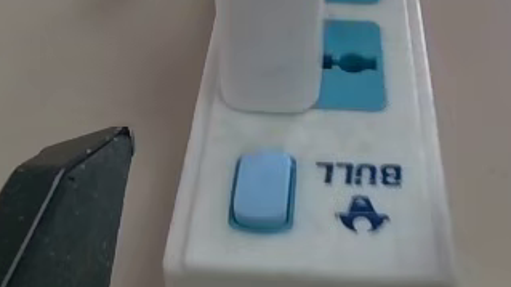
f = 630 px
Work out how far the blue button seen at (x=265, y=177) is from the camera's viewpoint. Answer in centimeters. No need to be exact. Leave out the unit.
13
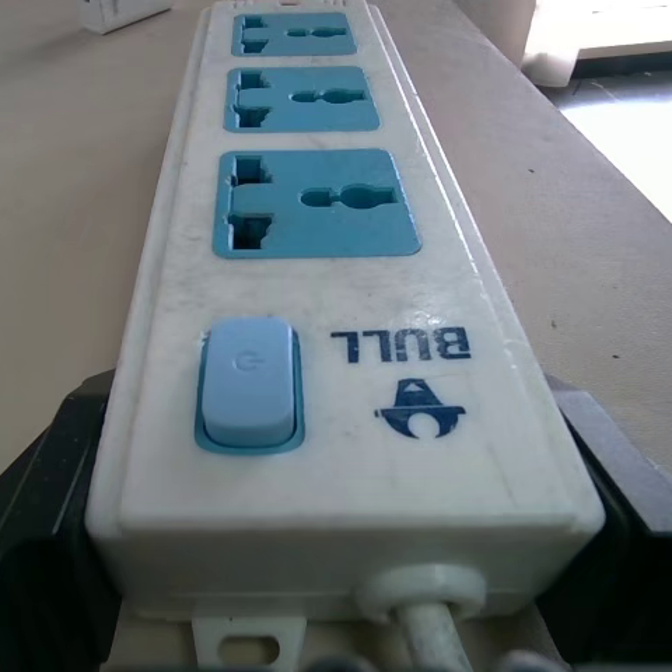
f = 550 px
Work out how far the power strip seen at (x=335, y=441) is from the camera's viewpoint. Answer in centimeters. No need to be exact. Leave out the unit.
6
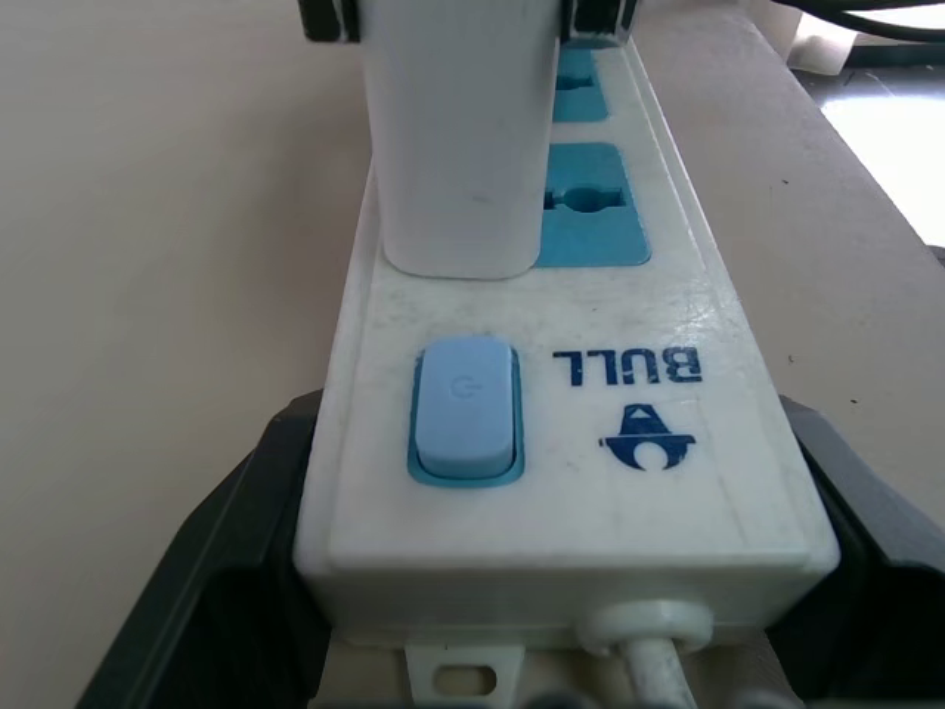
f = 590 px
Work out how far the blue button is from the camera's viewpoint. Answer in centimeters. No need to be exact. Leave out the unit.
7
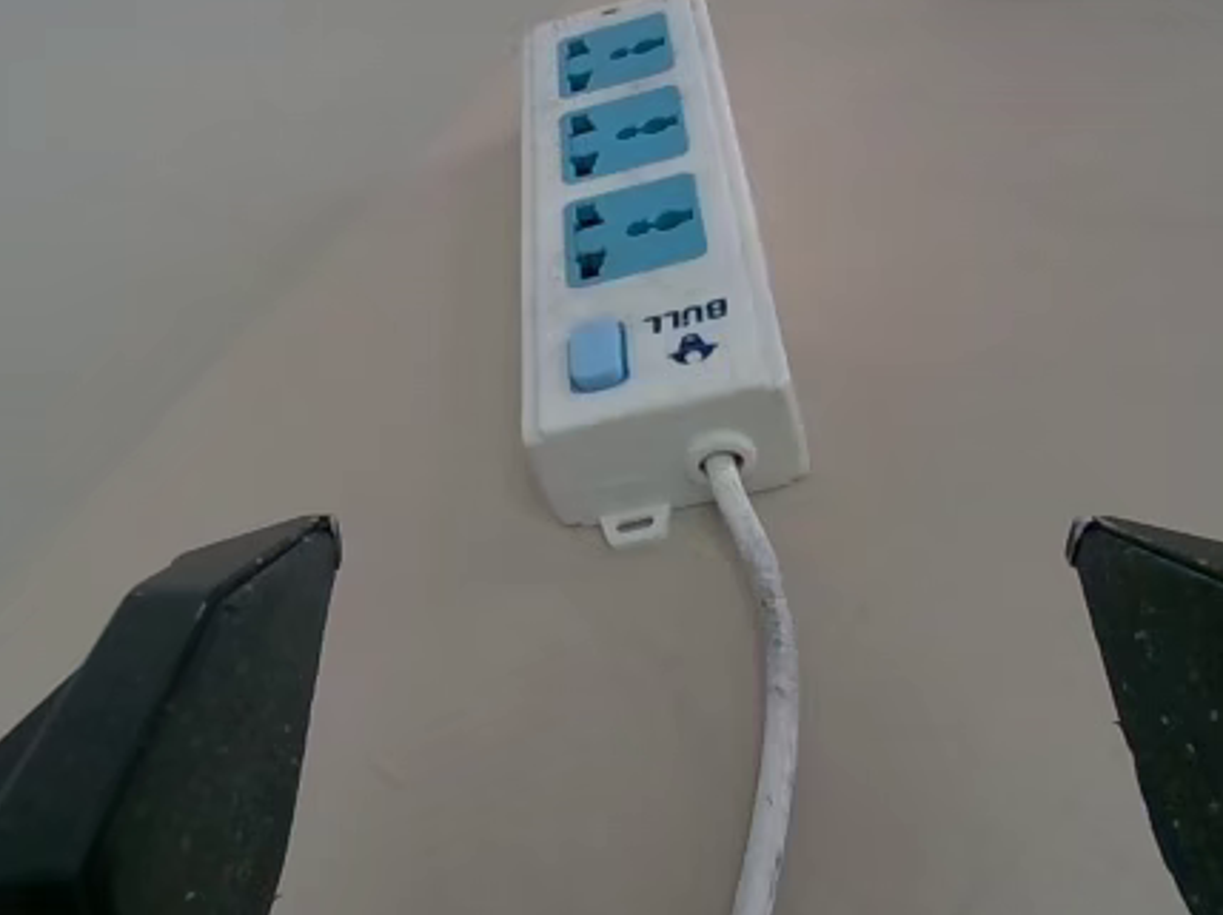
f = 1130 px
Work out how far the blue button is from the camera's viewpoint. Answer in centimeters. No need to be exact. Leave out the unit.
23
